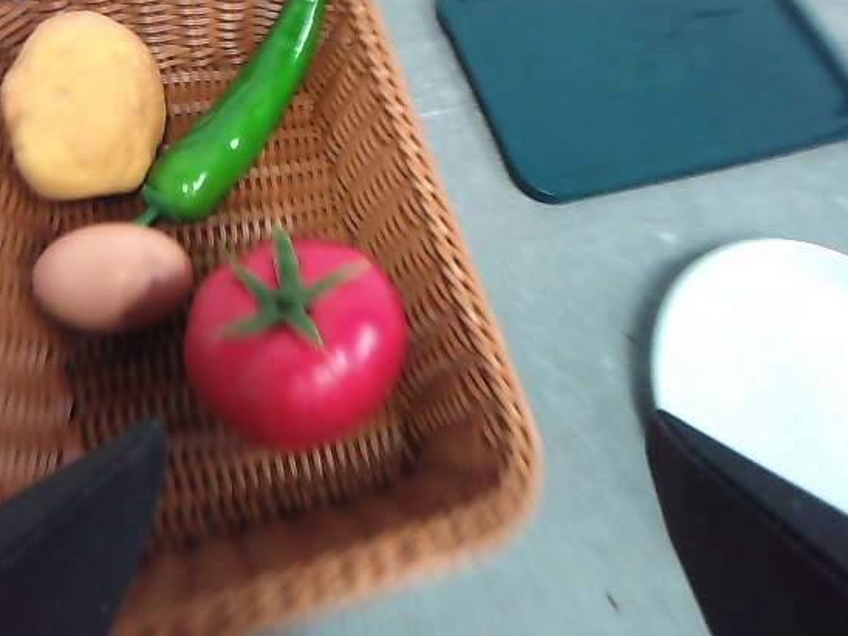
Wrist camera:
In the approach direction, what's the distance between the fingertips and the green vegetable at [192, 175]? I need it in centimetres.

20 cm

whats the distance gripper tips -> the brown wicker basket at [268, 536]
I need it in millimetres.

169 mm

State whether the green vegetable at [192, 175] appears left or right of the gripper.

Left

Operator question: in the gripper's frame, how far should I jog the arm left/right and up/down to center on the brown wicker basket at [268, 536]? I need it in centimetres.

Left by 5 cm; down by 12 cm

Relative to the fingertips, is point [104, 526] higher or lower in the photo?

Lower

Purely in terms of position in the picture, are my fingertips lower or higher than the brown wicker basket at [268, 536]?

Higher

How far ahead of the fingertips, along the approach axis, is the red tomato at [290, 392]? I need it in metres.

0.10 m

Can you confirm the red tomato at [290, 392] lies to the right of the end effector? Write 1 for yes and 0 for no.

0

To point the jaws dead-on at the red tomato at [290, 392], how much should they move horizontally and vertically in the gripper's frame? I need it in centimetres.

Left by 4 cm; down by 5 cm

